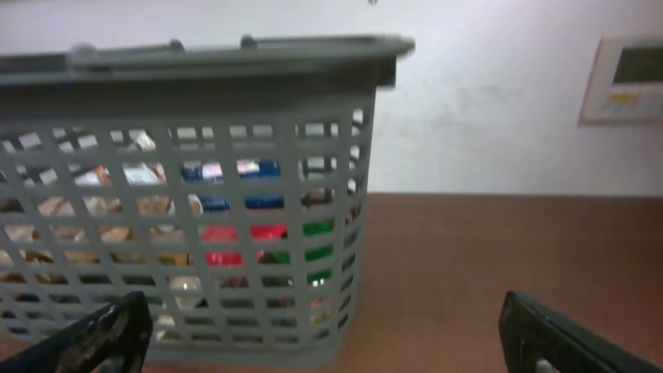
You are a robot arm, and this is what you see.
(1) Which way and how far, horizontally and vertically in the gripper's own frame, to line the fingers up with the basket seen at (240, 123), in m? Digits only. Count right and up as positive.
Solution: [-0.049, 0.025]
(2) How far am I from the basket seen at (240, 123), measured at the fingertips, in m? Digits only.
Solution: 0.124
